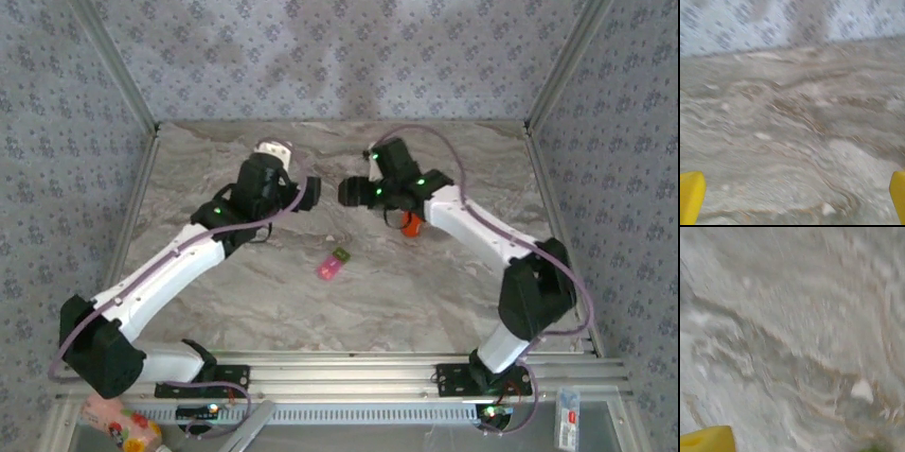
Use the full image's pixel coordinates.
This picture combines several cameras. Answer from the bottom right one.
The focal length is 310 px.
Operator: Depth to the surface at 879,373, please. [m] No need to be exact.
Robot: 0.26 metres.
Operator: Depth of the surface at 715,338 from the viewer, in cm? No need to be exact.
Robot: 38 centimetres.
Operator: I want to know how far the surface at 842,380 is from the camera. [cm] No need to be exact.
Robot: 28 centimetres.
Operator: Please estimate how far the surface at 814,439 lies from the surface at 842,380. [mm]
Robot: 61 millimetres.
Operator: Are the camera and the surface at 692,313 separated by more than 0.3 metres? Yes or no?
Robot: Yes.
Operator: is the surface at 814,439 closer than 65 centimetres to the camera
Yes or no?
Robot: Yes.
